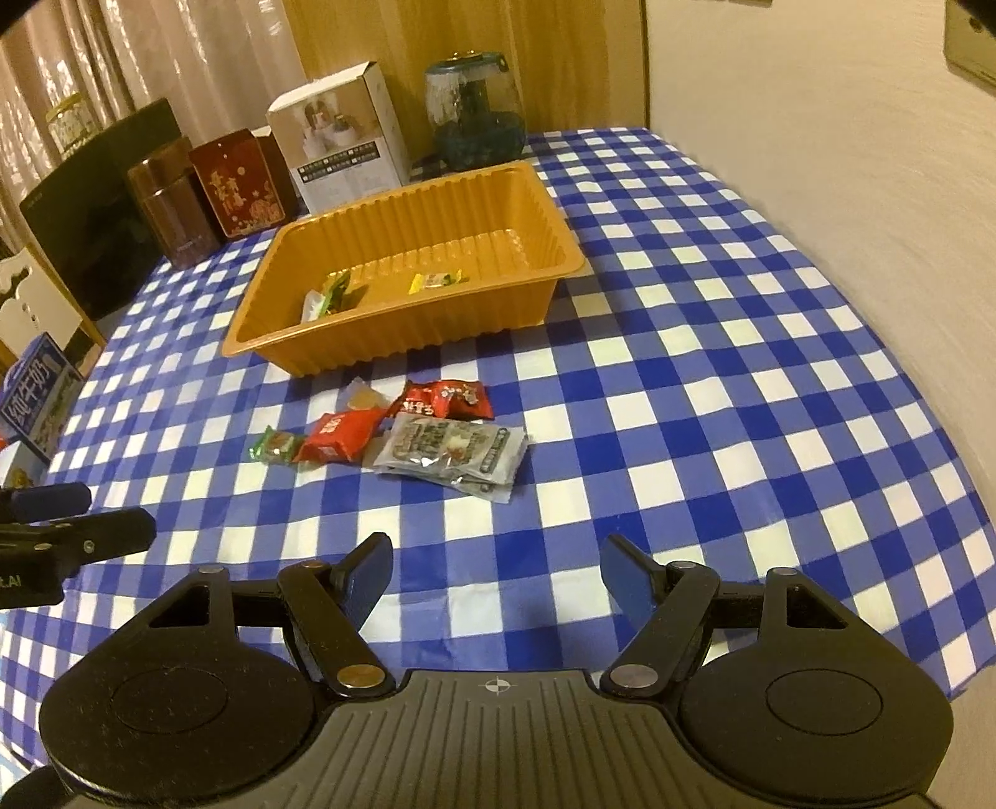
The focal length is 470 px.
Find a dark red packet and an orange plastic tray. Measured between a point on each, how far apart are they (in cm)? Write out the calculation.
Dark red packet: pixel (446, 399), depth ≈ 29.2 cm
Orange plastic tray: pixel (548, 231), depth ≈ 33.2 cm
Offset in the image plane ≈ 15.1 cm
Depth offset = 33.2 − 29.2 = 4.0 cm
Straight-line distance = √(offset in the image plane² + depth offset²) = √(15.1² + 4.0²) = 15.6 cm
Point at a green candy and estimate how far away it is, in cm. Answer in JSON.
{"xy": [274, 445], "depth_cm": 30.7}
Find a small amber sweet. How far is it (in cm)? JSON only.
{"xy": [366, 399], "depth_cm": 32.0}
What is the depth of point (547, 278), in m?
0.287
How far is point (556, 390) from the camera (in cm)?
31.1
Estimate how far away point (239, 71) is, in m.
0.973
